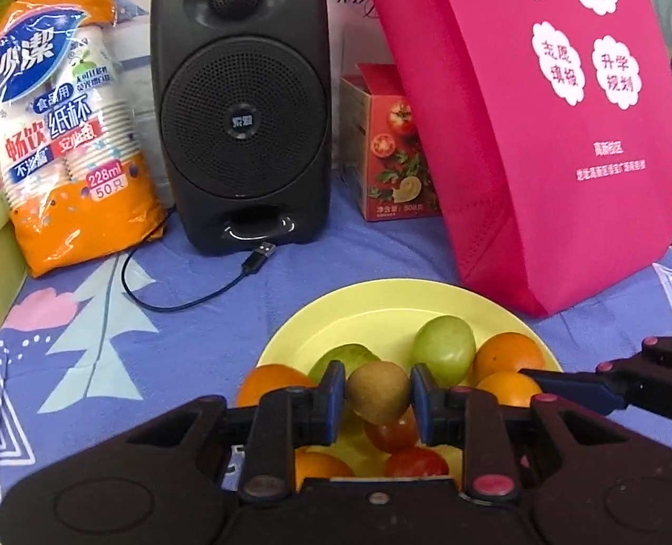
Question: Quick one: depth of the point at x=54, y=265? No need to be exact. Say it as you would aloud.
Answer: Twenty-eight centimetres.

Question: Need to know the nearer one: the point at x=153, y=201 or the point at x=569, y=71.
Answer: The point at x=569, y=71.

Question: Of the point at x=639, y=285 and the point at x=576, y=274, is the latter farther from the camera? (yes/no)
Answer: No.

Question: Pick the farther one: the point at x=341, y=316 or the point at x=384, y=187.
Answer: The point at x=384, y=187.

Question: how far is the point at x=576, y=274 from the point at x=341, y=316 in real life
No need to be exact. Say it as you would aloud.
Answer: Seventeen centimetres.

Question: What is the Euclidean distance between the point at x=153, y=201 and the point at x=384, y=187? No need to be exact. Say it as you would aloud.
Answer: Twenty centimetres.

